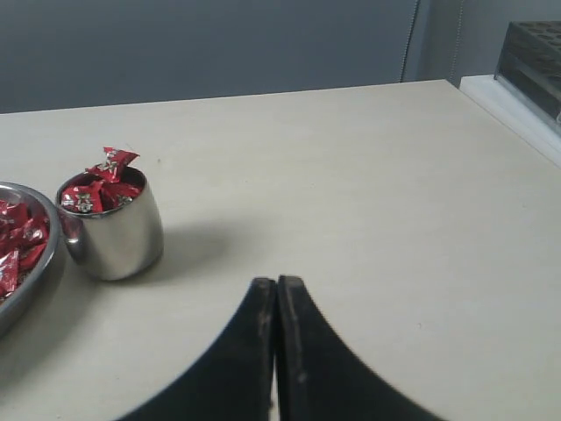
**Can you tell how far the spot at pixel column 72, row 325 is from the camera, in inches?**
That's 12.8 inches.

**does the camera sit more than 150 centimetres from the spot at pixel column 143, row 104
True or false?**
false

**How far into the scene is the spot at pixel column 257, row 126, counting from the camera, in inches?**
Roughly 22.9 inches from the viewpoint.

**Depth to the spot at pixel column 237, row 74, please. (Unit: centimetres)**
Around 99.3 centimetres.

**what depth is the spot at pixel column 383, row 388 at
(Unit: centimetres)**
Looks like 6.8 centimetres.

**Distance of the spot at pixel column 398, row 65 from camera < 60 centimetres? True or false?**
false

